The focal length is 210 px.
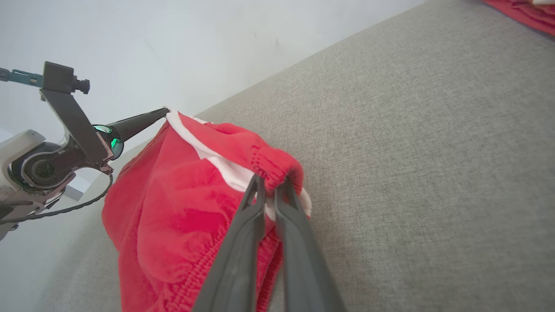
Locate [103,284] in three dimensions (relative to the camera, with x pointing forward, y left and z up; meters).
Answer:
(0.203, 0.173, -0.112)

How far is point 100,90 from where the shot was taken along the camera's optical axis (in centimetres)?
59.9

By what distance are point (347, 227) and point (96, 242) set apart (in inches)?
12.60

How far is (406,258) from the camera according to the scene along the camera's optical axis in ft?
0.323

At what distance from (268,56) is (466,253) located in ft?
1.619

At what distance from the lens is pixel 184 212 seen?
0.155 metres

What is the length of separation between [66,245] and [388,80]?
488 mm

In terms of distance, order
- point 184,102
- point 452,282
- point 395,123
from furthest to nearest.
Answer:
1. point 184,102
2. point 395,123
3. point 452,282

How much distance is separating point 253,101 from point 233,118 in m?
0.035

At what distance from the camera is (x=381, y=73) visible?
0.606 feet

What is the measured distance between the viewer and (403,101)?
0.499 feet

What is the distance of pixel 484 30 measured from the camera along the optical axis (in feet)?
0.516

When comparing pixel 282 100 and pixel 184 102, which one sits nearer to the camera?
pixel 282 100

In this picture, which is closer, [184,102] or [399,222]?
[399,222]

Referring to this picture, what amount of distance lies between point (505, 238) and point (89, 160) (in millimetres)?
339

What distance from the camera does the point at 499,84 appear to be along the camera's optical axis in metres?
0.123

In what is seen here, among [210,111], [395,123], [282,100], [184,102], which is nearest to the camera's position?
[395,123]

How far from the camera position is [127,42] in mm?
485

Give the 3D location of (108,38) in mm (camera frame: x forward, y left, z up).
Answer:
(481, 401, 316)

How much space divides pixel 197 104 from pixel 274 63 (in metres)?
0.248

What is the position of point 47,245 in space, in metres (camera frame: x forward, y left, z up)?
(0.382, 0.443, -0.141)

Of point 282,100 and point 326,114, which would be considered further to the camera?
point 282,100

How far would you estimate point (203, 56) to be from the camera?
1.603 feet
